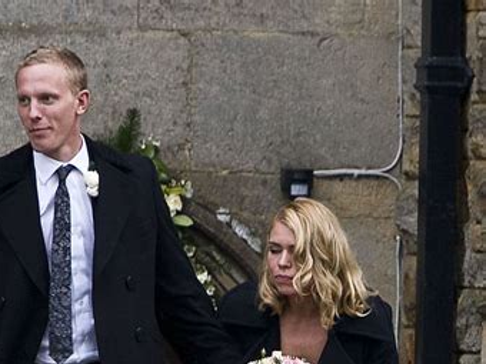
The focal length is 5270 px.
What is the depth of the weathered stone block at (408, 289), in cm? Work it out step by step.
Opposite edges: (410, 253), (407, 326)
Real size ≈ 27.5 cm
Apparent size = √((410 − 407)² + (326 − 253)²) = 73 px
Depth = focal length × real size ÷ apparent size = 5270 × 27.5 ÷ 73 = 1985.3 cm
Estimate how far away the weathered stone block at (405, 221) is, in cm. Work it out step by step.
Opposite edges: (407, 181), (406, 253)
Real size ≈ 27.3 cm
Apparent size = √((407 − 406)² + (253 − 181)²) = 72 px
Depth = focal length × real size ÷ apparent size = 5270 × 27.3 ÷ 72 = 1998.2 cm
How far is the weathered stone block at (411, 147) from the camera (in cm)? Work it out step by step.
Opposite edges: (411, 117), (410, 180)
Real size ≈ 24.1 cm
Apparent size = √((411 − 410)² + (180 − 117)²) = 63 px
Depth = focal length × real size ÷ apparent size = 5270 × 24.1 ÷ 63 = 2016.0 cm
